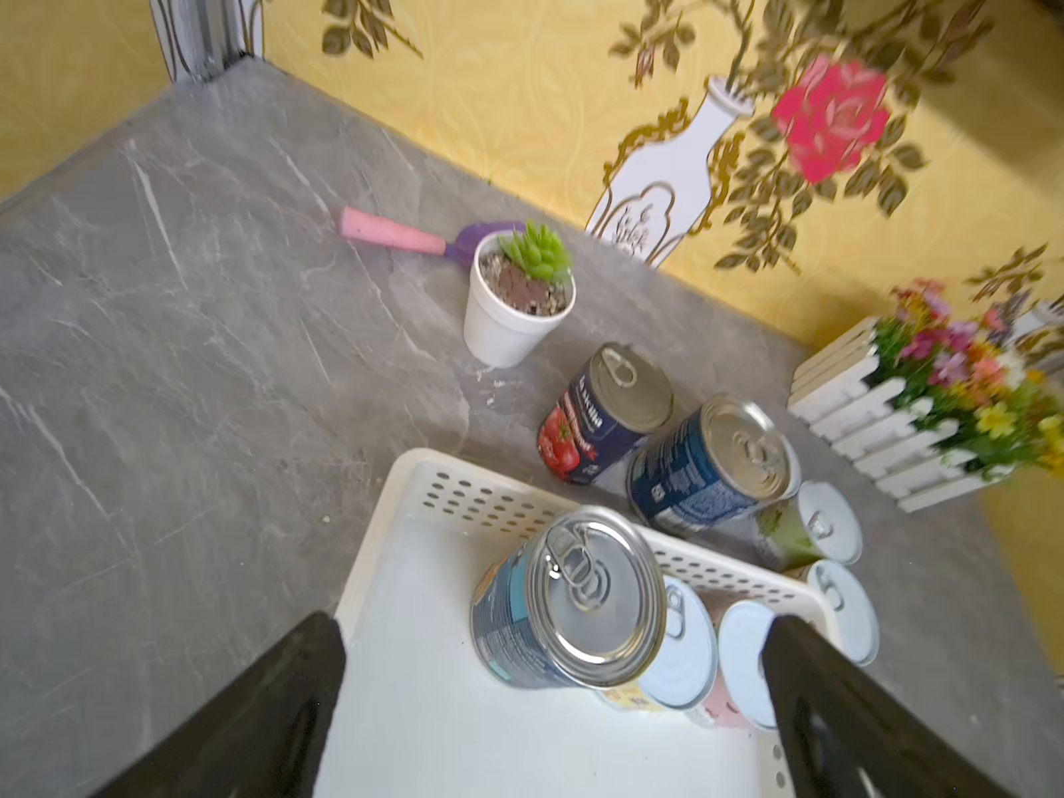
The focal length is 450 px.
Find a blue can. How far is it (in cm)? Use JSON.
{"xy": [568, 600], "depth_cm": 23.4}
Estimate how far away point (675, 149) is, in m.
0.53
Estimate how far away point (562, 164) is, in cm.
56.4
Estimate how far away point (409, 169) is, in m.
0.52
